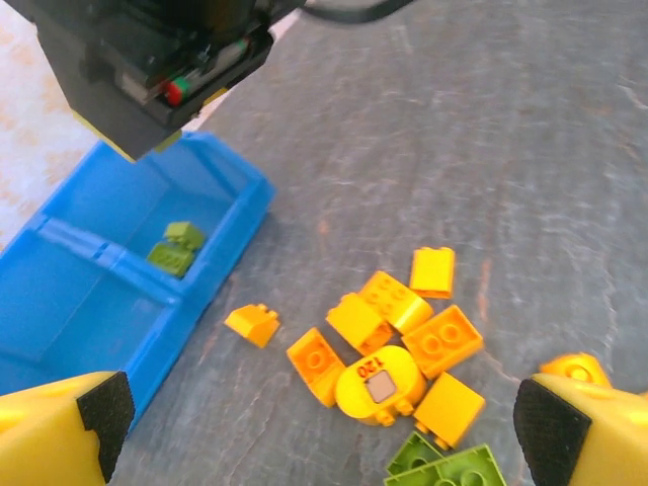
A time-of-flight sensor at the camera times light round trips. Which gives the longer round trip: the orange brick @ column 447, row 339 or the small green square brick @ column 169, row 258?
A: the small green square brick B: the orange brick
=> A
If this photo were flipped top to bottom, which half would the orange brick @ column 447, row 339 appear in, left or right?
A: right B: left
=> A
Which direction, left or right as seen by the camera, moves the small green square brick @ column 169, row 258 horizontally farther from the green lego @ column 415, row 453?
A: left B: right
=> A
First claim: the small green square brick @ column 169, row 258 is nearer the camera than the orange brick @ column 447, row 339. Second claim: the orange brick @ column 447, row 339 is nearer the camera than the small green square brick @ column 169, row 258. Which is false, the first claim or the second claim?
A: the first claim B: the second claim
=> A
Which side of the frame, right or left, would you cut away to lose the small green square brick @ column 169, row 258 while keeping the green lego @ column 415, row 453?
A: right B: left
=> B
